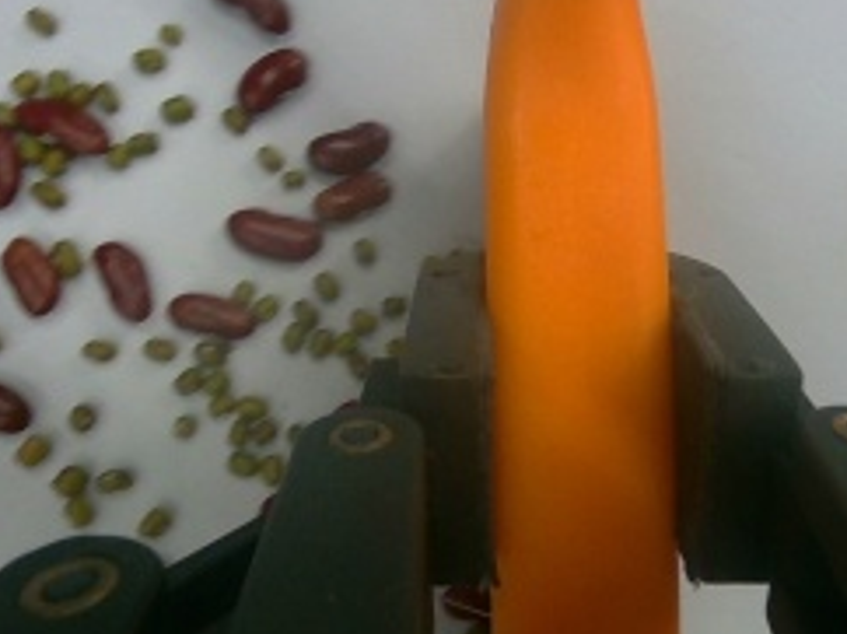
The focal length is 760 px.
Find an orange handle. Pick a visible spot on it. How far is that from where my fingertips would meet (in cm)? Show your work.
Where the fingertips would meet: at (569, 370), depth ~ 11.2 cm
Orange handle: at (575, 222), depth ~ 7.6 cm
Forward = object depth - fingertip depth = 7.6 - 11.2 = -3.6 cm
Right of the fingertips ~ -0.2 cm
Down from the fingertips ~ -1.7 cm
Straight-line distance = sqrt(forward**2 + right**2 + down**2) = sqrt((-3.6)**2 + (-0.2)**2 + (-1.7)**2) = 4.0 cm
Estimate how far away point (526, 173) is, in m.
0.077
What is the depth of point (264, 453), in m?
0.138
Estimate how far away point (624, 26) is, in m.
0.078
